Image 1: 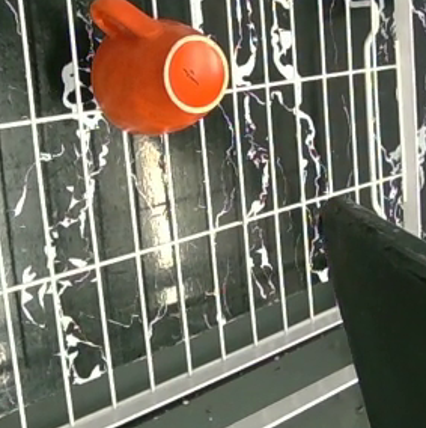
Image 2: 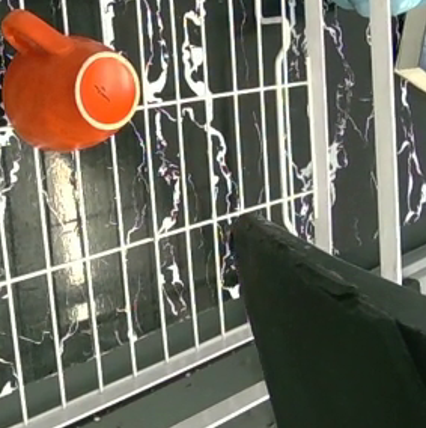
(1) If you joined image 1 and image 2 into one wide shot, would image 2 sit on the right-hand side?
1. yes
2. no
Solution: 1
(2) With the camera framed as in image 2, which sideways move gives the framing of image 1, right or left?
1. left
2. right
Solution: 1
